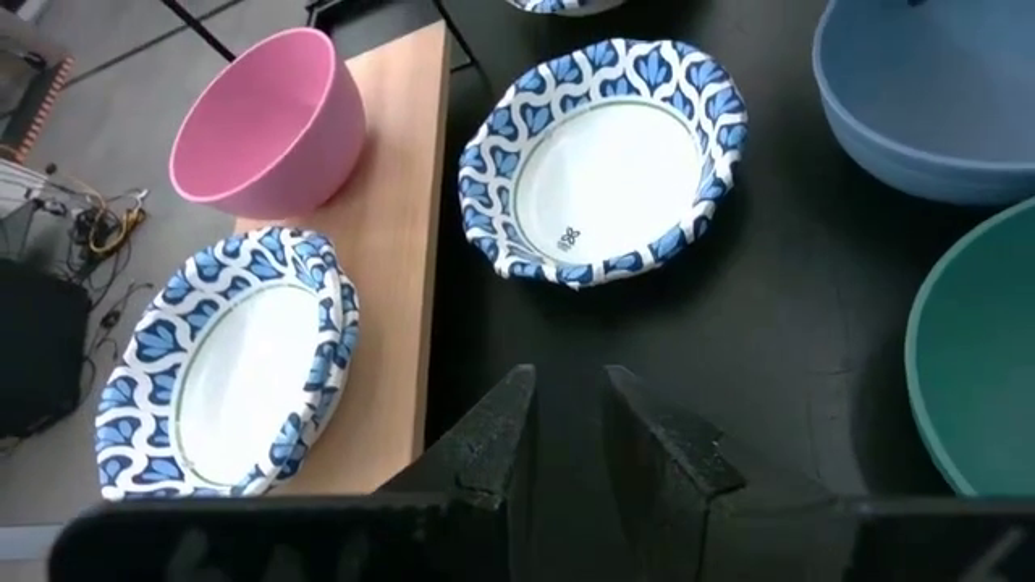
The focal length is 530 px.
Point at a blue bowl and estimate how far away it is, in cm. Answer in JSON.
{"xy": [922, 63], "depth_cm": 29.2}
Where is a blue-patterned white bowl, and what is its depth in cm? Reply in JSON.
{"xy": [270, 265], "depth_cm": 33.8}
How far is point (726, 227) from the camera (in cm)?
31.0
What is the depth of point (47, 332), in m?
1.998
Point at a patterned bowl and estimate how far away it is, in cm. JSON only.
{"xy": [602, 152], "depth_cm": 36.4}
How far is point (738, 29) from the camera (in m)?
0.368
